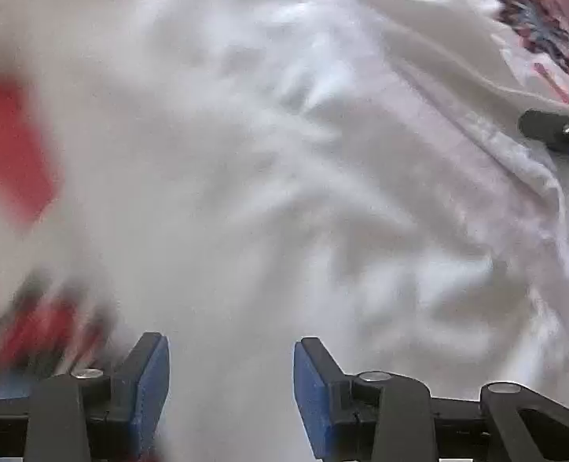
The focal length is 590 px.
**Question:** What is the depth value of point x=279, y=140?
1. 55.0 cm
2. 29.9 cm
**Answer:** 2

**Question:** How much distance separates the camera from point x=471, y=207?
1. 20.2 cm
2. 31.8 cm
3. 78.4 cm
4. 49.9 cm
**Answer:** 2

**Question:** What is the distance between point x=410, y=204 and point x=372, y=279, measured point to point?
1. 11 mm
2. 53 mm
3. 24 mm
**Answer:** 2

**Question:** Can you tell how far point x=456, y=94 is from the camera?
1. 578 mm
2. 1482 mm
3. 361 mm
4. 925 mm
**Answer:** 3

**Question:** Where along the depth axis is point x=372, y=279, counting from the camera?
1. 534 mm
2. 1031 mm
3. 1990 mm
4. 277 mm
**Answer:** 4

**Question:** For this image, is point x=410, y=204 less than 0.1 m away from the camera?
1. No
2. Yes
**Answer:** 1

